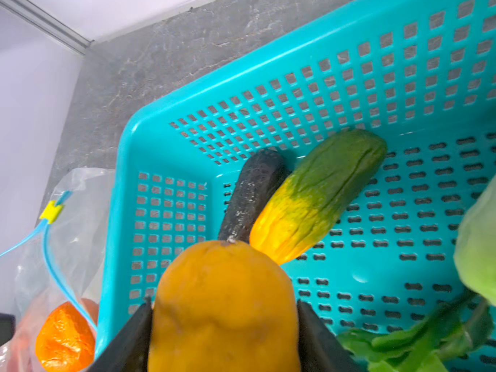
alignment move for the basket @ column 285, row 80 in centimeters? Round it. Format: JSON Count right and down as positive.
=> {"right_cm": 4, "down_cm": -7}
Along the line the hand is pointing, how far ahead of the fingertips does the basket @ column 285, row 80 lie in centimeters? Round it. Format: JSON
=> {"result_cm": 11}
